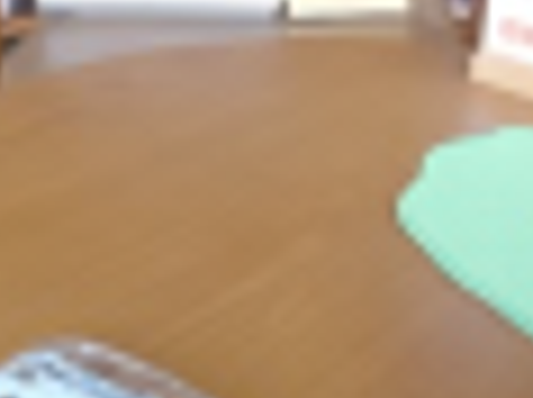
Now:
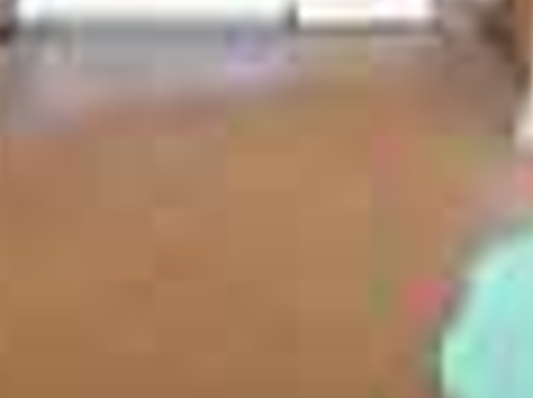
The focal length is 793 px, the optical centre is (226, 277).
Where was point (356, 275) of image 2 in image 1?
[333, 158]
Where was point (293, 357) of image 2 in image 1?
[282, 205]
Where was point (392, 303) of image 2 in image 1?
[362, 175]
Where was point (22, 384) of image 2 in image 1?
[67, 221]
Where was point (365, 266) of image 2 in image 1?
[340, 153]
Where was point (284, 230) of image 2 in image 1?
[275, 130]
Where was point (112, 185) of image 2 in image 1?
[135, 102]
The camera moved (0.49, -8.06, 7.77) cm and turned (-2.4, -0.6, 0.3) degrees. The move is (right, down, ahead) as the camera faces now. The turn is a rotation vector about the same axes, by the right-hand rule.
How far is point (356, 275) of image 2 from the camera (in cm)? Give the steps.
Match in image 1: (333, 158)
Lens distortion: small
Without the rotation = (333, 158) rotated by (2.4, 0.6, -0.3) degrees = (342, 123)
Disparity in y = 123 - 275 = -152 px
Pixels from centre = 123 - 277 = -154 px
Depth = (focal length * move down - pixels from centre * move ahead) / disparity = (793 * (-8.06) - (-154) * 7.77) / (-152) = (-6391.58 - (-1196.58)) / (-152) = -5195 / (-152) = 34.2 cm
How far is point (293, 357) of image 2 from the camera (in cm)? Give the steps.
Match in image 1: (282, 205)
Lens distortion: small
Without the rotation = (282, 205) rotated by (2.4, 0.6, -0.3) degrees = (290, 171)
Disparity in y = 171 - 357 = -186 px
Pixels from centre = 171 - 277 = -106 px
Depth = (focal length * move down - pixels from centre * move ahead) / disparity = (793 * (-8.06) - (-106) * 7.77) / (-186) = (-6391.58 - (-823.62)) / (-186) = -5567.96 / (-186) = 29.9 cm
